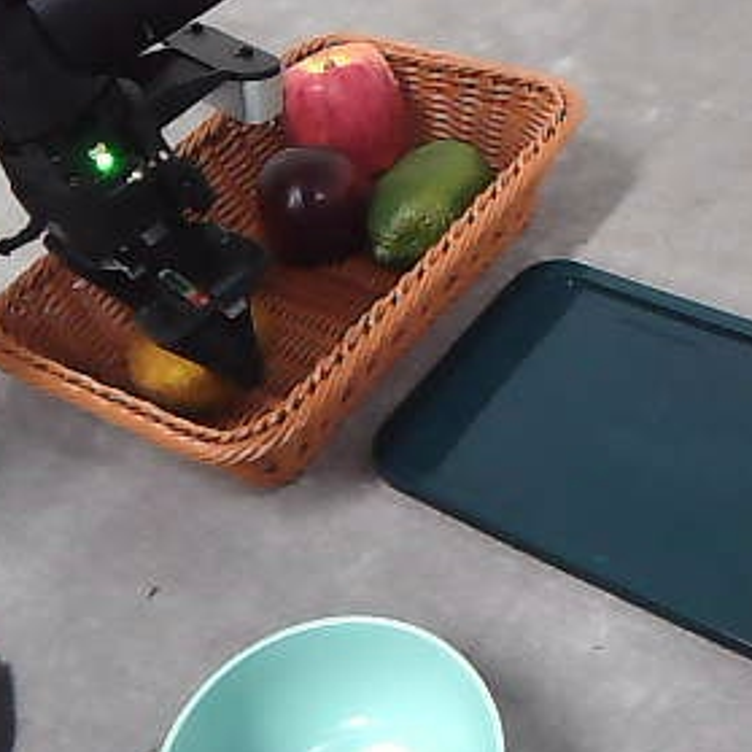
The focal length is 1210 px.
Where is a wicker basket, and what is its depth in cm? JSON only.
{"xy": [44, 349], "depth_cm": 60.0}
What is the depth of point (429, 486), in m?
0.546
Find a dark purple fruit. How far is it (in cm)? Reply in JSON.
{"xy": [314, 198], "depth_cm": 61.2}
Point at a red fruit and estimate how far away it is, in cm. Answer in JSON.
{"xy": [343, 103], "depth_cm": 64.2}
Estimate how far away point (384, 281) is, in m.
0.633
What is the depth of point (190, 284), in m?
0.526
